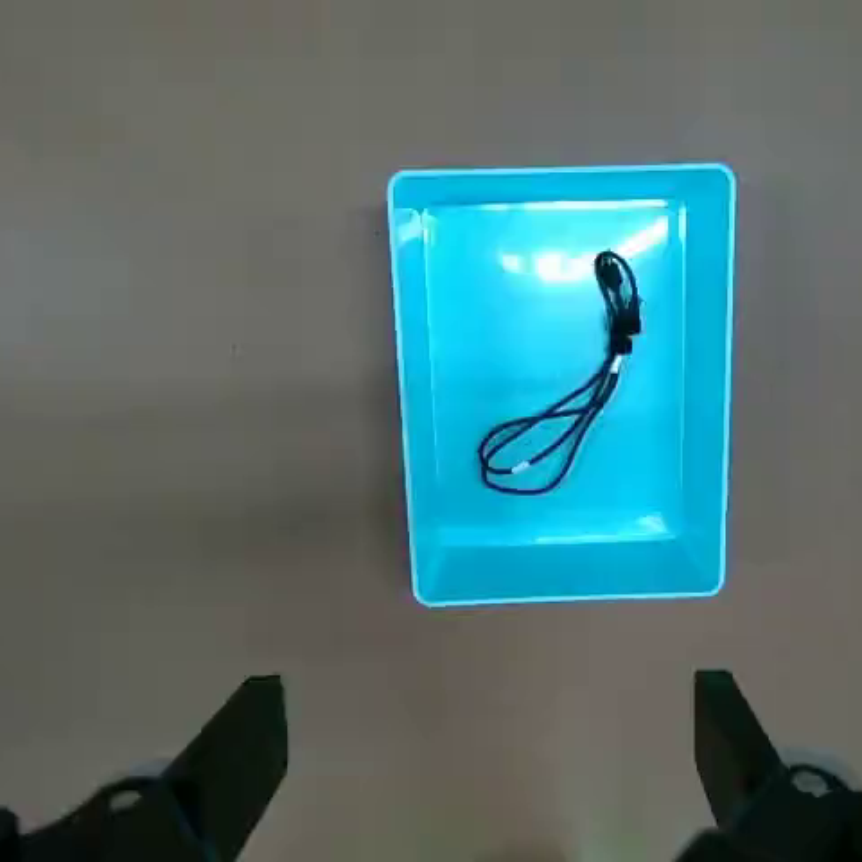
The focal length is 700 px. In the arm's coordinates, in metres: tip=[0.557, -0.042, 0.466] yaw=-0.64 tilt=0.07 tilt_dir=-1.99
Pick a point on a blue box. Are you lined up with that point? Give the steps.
Blue box: pixel (570, 580)
Where the gripper would land: (518, 402)
Error right in the image ~ 0.041 m
Error up in the image ~ -0.140 m
Image right, in the arm's axes = (cos(yaw), sin(yaw)) = (cos(-0.64), sin(-0.64)) = (0.802, -0.597)
Image up, in the arm's axes = (-sin(yaw), cos(yaw)) = (0.597, 0.802)
Move = error right * image right + error up * image up = 0.041 * (0.802, -0.597) + (-0.140) * (0.597, 0.802) = (-0.051, -0.137) m
Target = tip + move = (0.557, -0.042) + (-0.051, -0.137) = (0.506, -0.179) m
Distance to move = sqrt((-0.051)**2 + (-0.137)**2) = 0.146 m
Lined up (within 0.02 m)? 0.146 >= 0.02, so no
